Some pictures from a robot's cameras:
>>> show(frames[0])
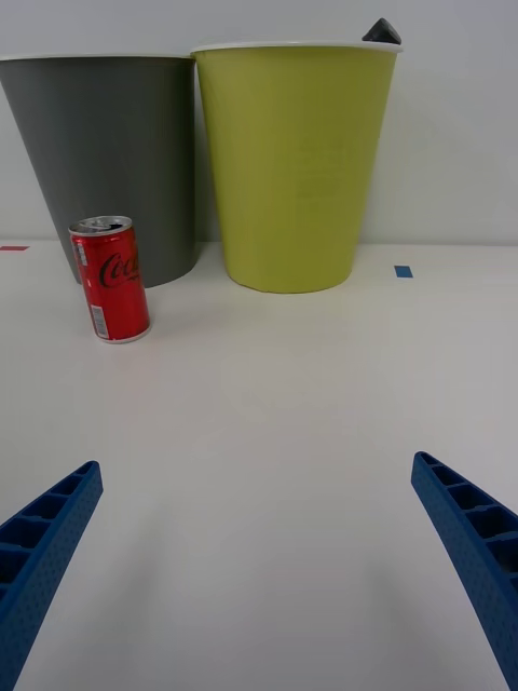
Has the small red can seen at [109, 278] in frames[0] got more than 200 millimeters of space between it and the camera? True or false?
True
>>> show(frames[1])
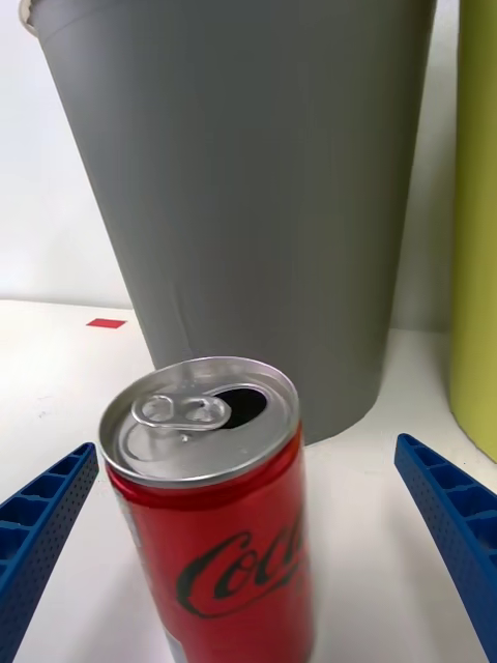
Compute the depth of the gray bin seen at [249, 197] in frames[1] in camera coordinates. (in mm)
168 millimeters
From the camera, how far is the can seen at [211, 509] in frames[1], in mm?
86 millimeters
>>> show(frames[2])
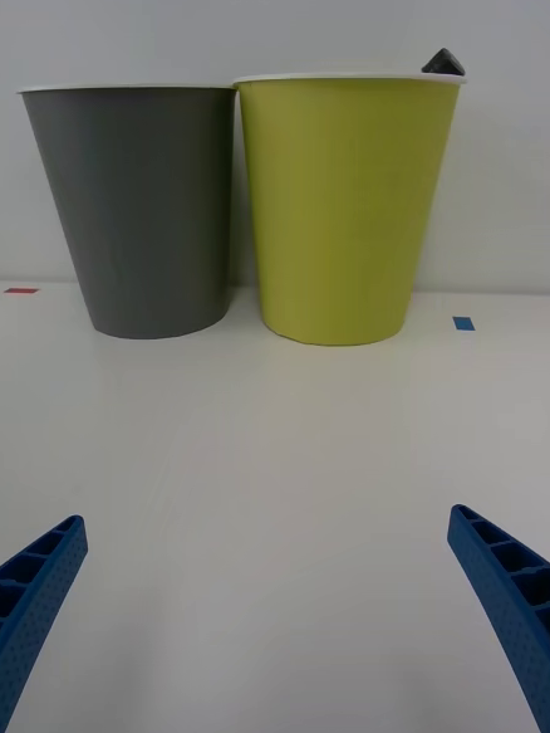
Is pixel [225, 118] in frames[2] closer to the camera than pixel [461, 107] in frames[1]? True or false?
False
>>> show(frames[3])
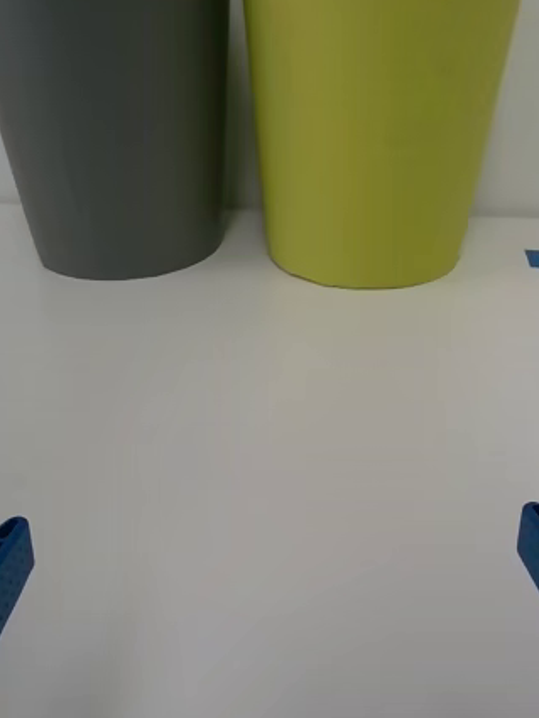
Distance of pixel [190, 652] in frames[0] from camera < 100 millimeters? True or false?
False
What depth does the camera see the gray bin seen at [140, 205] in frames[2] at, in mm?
443 millimeters
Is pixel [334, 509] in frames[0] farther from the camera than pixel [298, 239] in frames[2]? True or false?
False
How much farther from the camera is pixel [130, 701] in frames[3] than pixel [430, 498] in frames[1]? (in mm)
97 millimeters
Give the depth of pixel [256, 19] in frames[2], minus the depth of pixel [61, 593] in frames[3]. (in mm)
260 millimeters
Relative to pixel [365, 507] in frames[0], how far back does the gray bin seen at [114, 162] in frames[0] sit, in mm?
176 millimeters
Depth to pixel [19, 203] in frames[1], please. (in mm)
485 millimeters
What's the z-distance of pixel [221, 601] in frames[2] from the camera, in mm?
234 millimeters
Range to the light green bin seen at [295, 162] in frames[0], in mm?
393 millimeters
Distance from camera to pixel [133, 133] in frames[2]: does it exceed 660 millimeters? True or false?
False
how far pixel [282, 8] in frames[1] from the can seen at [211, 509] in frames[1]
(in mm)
154 millimeters
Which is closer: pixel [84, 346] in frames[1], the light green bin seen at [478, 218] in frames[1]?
The light green bin seen at [478, 218] in frames[1]
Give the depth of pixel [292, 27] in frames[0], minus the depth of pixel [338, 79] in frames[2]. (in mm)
115 millimeters
